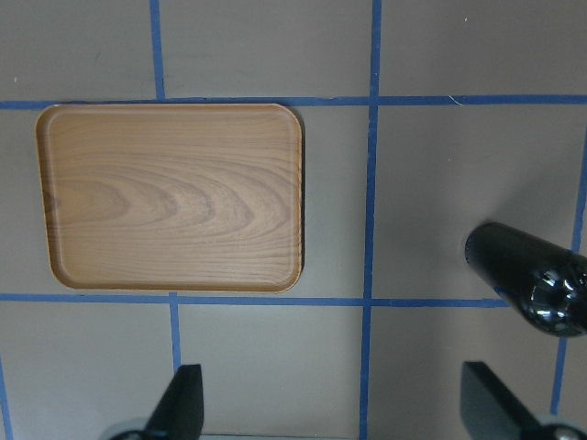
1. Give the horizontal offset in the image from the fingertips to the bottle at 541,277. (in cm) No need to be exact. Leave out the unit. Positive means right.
19
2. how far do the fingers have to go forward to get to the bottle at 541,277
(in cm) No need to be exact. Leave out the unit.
20
